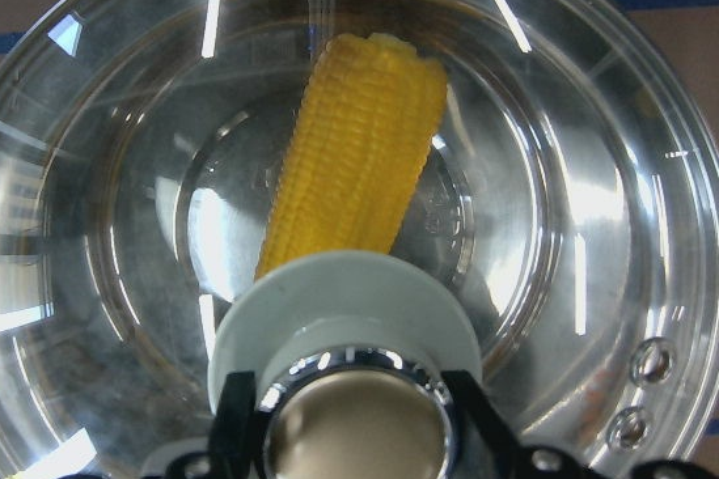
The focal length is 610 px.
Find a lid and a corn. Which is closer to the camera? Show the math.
Lid: pixel (111, 173), depth ~ 23.5 cm
Corn: pixel (373, 98), depth ~ 20.7 cm
Comparison: 20.7 < 23.5
Closer to the camera: corn
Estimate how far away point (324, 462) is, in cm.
12.4
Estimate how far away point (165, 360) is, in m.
0.254
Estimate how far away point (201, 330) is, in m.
0.267
